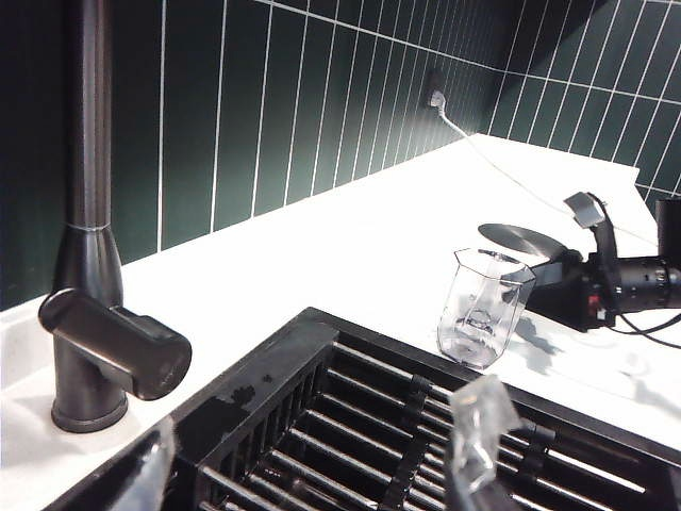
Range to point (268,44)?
52.7 cm
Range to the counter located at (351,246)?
73.8 cm
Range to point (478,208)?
108.0 cm
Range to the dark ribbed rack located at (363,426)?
47.6 cm
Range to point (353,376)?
48.7 cm
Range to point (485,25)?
142.3 cm
